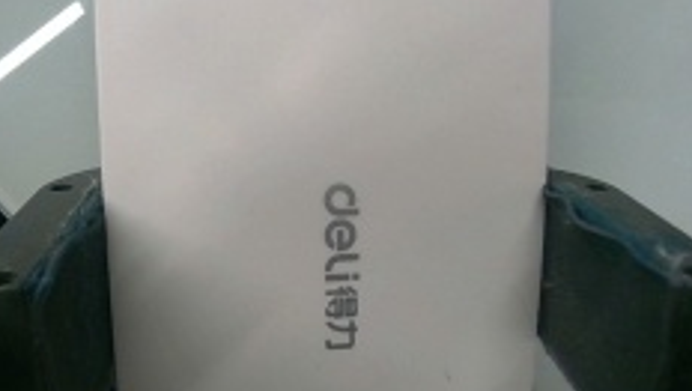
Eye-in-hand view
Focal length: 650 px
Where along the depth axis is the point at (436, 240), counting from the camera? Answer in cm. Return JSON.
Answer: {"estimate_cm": 10.1}
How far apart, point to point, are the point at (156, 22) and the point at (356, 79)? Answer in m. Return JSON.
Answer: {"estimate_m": 0.030}
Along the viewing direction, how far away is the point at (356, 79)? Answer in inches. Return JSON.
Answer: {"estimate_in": 3.8}
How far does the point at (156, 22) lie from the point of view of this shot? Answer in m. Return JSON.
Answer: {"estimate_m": 0.092}
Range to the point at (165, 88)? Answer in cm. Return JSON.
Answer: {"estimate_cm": 9.2}
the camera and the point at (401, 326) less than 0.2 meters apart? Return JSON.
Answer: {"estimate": true}
